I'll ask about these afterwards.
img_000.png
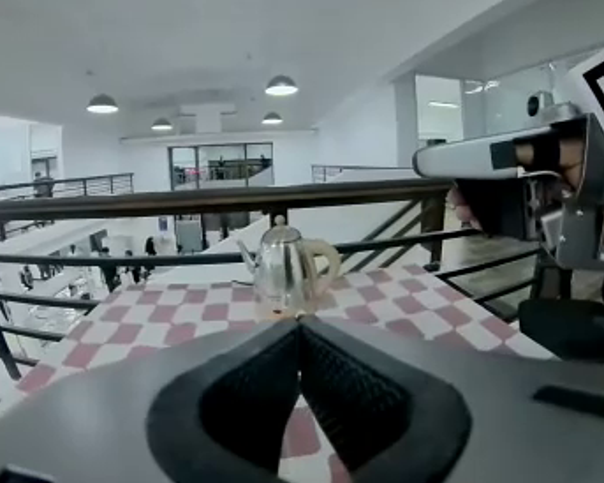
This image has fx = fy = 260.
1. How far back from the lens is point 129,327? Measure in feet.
1.9 ft
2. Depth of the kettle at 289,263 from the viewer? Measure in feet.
2.0 ft
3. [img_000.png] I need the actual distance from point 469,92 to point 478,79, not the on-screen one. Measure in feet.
0.8 ft
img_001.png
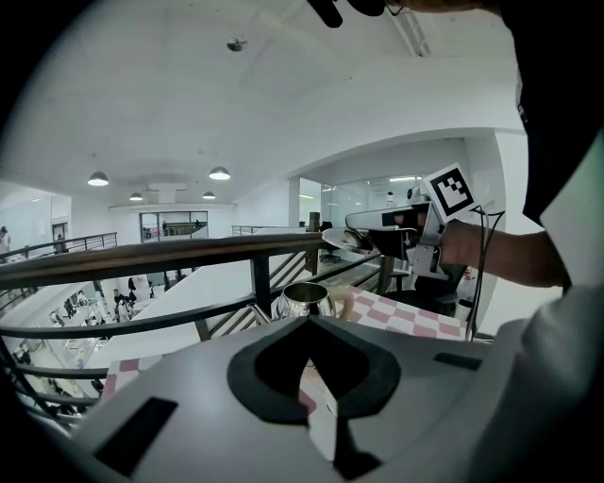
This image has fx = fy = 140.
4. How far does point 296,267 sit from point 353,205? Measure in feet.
8.8 ft
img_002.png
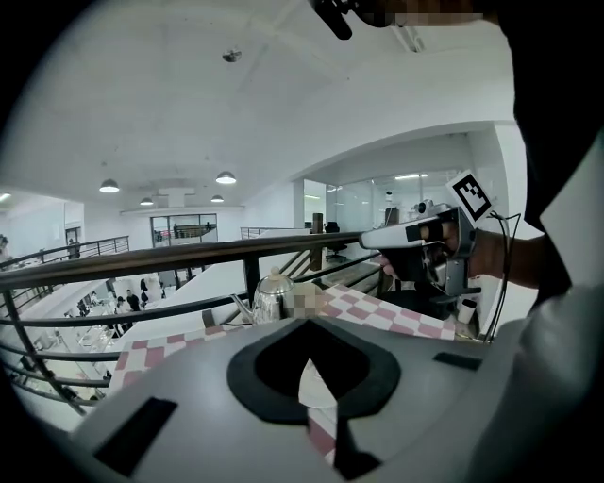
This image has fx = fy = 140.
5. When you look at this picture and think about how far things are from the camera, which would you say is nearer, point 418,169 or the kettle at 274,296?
the kettle at 274,296
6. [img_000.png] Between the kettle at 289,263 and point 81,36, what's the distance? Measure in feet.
16.6 ft
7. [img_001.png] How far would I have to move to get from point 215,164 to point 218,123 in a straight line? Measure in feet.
6.2 ft
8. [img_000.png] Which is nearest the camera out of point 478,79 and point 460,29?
point 460,29
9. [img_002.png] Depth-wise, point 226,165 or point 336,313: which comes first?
point 336,313
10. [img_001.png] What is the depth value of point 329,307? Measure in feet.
0.9 ft
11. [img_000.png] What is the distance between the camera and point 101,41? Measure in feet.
9.5 ft
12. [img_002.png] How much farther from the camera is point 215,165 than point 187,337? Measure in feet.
11.8 ft
